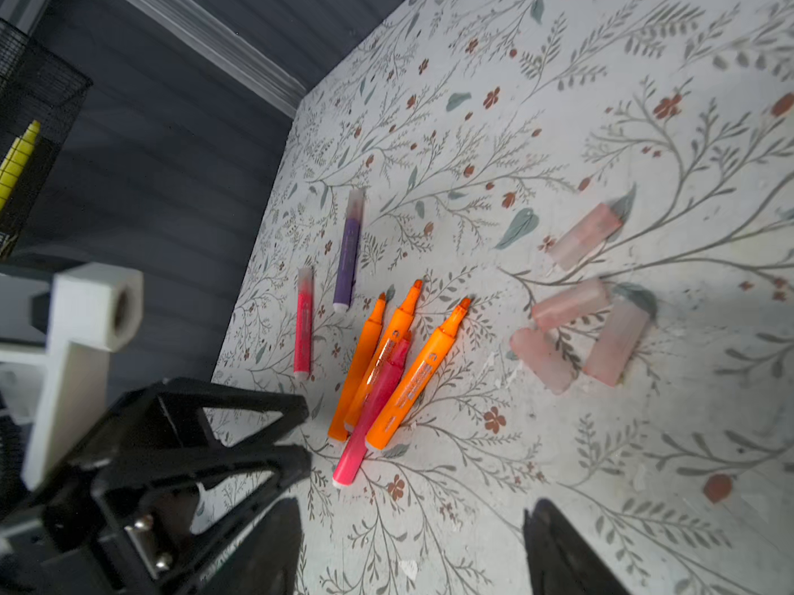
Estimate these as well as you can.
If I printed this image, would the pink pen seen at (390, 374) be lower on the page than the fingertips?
No.
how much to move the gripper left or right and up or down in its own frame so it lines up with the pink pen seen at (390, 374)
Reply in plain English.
The sideways and vertical offset from the gripper's axis to the pink pen seen at (390, 374) is 2.2cm left and 7.8cm down.
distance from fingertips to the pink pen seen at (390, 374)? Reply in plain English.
Distance from the fingertips to the pink pen seen at (390, 374): 18.4cm.
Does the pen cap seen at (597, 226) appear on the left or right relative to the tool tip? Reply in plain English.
From the hand's current position, the pen cap seen at (597, 226) is to the right.
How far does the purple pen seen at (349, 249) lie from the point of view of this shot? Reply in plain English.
Looking through the camera, the purple pen seen at (349, 249) is about 38.6cm away.
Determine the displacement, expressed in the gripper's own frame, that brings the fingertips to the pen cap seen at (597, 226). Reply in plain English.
The fingertips will meet the pen cap seen at (597, 226) after a gripper-frame move of 9.1cm right, 3.6cm up and 12.9cm forward.
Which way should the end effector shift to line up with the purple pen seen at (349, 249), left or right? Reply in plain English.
To bring the tool in line with the purple pen seen at (349, 249), nudge it left.
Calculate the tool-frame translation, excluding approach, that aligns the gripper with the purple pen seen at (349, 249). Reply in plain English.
Aligning the claw with the purple pen seen at (349, 249) in the gripper frame takes 7.2cm left and 3.6cm down.
